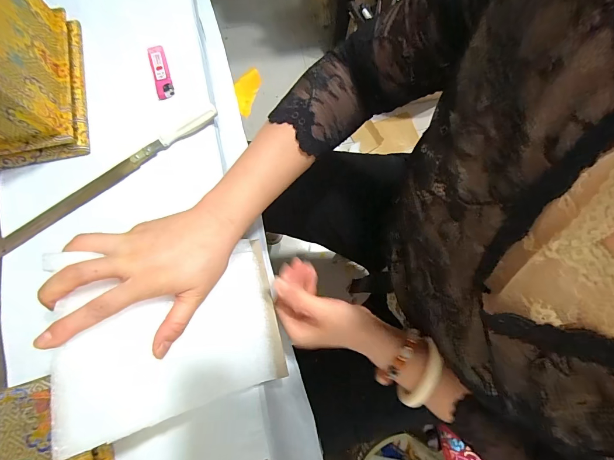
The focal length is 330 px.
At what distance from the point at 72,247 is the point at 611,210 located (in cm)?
37.5

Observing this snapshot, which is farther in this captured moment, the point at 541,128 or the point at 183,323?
the point at 183,323

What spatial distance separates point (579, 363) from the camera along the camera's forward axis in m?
0.183

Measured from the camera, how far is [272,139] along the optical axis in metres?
0.330

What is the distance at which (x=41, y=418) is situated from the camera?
0.277 m

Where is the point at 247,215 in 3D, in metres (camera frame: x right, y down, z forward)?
(-0.059, -0.015, 0.320)

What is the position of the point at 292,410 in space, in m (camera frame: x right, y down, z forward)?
(-0.018, 0.222, 0.401)

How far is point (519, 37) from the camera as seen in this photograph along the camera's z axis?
20.5 cm

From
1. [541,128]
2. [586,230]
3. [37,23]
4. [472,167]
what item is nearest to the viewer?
[586,230]

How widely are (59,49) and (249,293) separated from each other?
0.387 meters

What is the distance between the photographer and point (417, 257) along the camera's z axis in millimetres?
306

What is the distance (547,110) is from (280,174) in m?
0.219

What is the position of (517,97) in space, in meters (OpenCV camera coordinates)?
(0.136, -0.085, 0.210)

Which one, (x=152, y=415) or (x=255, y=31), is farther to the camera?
(x=255, y=31)

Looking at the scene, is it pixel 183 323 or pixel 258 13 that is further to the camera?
pixel 258 13

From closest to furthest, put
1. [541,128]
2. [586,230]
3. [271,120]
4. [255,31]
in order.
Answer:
1. [586,230]
2. [541,128]
3. [271,120]
4. [255,31]

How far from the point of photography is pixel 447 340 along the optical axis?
275 mm

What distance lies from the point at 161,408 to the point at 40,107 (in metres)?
0.336

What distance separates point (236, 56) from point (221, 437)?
51.60 inches

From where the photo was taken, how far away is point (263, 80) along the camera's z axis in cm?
130.1

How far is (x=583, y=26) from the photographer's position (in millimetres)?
180

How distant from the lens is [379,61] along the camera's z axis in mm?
306

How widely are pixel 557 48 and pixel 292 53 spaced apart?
52.36 inches
